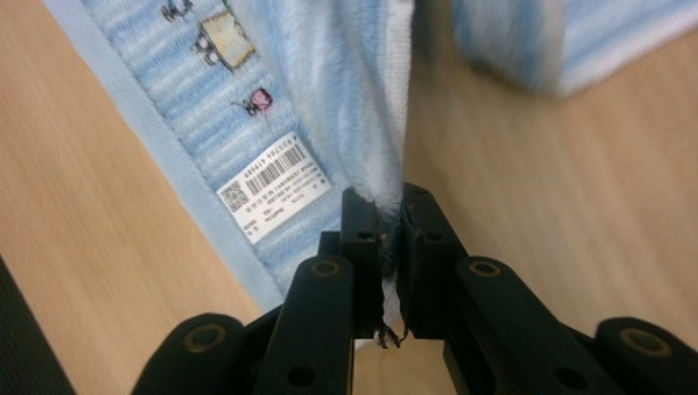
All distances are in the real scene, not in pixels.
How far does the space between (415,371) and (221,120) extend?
0.129m

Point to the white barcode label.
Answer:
[274,196]

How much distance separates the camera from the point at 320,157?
0.466ft

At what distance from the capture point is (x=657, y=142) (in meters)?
0.137

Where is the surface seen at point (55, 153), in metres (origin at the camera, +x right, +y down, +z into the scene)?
(-0.123, -0.018, 0.149)

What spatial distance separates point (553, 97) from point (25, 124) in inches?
8.50

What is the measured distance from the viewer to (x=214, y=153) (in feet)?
0.478

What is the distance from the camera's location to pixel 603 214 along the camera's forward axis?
0.459ft

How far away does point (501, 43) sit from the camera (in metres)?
0.138

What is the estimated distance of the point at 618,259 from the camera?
0.140 meters

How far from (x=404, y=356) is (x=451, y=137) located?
9.1cm

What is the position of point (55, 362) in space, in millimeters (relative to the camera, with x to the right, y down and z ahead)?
(-127, 72, 154)

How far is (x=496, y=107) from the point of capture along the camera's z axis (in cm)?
14.0

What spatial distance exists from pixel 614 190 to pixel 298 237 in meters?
0.126

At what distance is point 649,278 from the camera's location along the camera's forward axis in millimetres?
140
